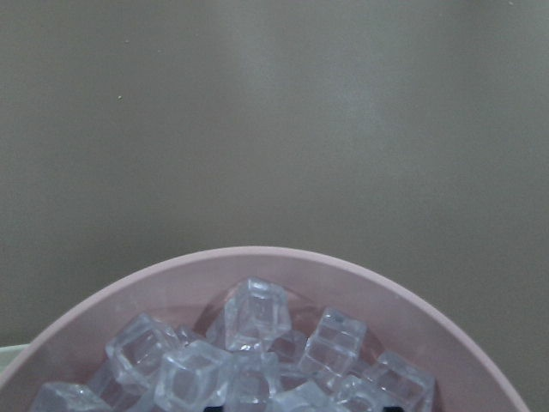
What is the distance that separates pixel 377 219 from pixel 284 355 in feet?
0.430

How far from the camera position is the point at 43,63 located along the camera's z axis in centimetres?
31.5

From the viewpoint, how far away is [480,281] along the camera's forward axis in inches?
10.10

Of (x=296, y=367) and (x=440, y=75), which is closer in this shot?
(x=296, y=367)

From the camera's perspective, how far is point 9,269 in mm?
247

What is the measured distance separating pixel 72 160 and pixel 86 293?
9.7cm

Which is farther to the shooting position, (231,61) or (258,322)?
(231,61)

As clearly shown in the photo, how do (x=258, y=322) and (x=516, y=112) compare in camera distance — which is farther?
(x=516, y=112)

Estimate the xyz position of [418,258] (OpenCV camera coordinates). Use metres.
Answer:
(0.094, 0.033, 0.261)

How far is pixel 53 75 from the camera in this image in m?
0.310

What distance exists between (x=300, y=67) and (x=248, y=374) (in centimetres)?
24.6

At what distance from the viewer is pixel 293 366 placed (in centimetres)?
17.2

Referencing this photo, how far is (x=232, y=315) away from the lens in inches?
6.84

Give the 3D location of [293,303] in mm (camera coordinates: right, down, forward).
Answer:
(8, 42, 178)

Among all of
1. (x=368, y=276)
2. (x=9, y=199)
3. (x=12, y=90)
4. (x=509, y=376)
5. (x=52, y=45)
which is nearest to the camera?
(x=368, y=276)

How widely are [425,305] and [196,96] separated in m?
0.221

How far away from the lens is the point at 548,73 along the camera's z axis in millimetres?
334

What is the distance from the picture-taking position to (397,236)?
267mm

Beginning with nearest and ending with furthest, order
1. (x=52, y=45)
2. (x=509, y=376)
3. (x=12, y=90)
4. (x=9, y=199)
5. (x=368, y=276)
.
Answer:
(x=368, y=276) → (x=509, y=376) → (x=9, y=199) → (x=12, y=90) → (x=52, y=45)

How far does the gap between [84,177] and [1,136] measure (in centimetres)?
7.3

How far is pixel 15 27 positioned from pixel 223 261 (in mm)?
315

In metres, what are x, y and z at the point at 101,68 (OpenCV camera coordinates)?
(-0.137, -0.111, 0.316)

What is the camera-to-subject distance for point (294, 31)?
34.1cm
